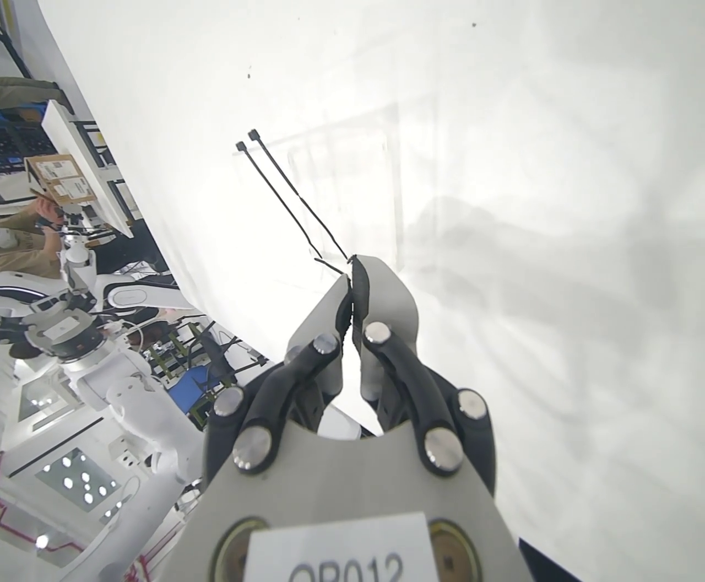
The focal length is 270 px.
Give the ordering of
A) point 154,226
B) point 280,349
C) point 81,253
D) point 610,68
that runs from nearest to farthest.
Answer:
1. point 610,68
2. point 280,349
3. point 154,226
4. point 81,253

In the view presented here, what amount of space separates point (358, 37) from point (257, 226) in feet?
0.61

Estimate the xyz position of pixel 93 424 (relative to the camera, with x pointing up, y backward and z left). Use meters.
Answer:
(-2.410, -3.969, 4.351)

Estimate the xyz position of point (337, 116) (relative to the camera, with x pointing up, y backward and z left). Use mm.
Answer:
(95, -145, 11)

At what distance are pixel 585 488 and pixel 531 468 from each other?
1.11 inches

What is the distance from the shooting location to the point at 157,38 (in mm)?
223

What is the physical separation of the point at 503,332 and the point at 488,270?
0.04 metres

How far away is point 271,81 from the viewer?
0.16 metres

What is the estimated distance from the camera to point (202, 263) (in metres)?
0.43

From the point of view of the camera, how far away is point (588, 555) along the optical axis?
17.5cm

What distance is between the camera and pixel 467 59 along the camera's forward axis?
10.0 centimetres

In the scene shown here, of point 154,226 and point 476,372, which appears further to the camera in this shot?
point 154,226

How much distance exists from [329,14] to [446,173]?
3.84 inches

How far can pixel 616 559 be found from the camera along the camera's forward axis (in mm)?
160

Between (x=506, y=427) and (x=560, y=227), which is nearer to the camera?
(x=560, y=227)

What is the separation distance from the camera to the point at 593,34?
79mm

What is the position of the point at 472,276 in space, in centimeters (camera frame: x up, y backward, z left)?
(0.1, -14.0, -6.5)

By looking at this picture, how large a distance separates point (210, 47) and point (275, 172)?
0.10 meters

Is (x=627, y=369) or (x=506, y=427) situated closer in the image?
(x=627, y=369)

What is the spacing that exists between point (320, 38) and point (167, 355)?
4.18 metres

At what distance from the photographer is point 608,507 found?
0.15 metres

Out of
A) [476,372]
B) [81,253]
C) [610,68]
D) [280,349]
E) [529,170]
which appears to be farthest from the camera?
[81,253]

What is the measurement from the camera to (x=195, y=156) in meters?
0.28
